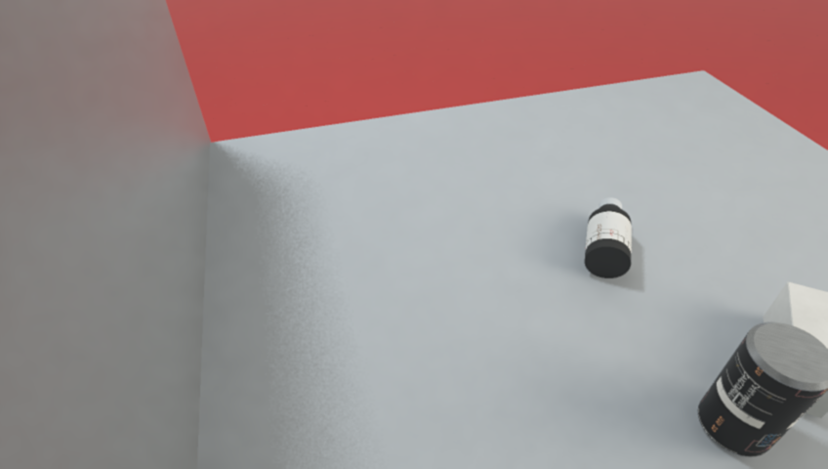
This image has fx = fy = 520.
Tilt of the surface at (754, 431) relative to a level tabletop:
90°
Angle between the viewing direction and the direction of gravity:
48°
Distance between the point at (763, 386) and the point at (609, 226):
26.0 centimeters
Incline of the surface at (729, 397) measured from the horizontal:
90°
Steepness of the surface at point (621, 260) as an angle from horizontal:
90°
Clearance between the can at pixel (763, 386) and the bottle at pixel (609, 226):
16.0 centimeters
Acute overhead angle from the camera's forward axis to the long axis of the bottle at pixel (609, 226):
18°
